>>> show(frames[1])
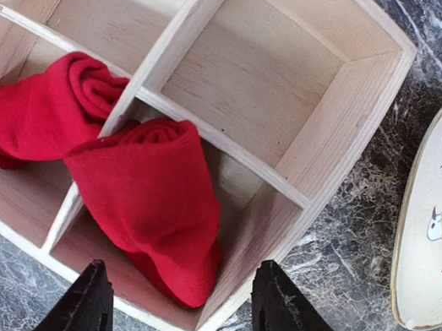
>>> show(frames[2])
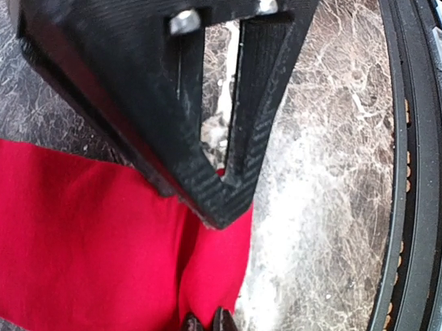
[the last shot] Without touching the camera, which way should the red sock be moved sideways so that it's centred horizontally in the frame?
right
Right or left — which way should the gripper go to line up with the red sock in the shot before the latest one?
left
